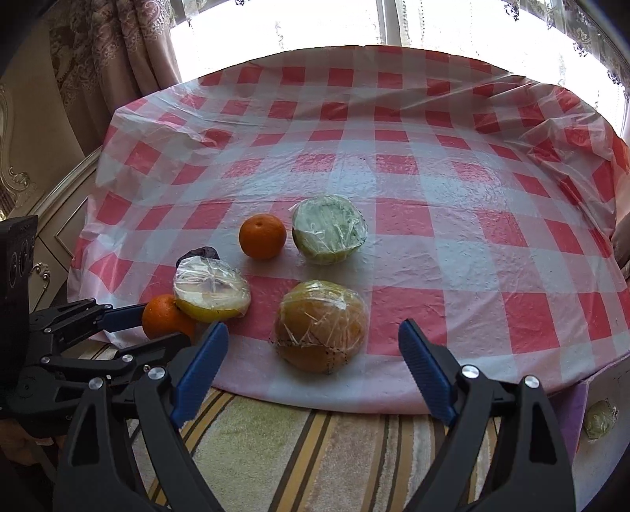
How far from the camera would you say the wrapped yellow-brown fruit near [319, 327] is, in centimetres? 13.4
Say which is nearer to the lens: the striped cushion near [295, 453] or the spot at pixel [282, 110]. striped cushion near [295, 453]
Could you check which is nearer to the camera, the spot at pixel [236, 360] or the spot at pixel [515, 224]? spot at pixel [236, 360]
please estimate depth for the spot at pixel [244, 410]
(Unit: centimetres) 12.7
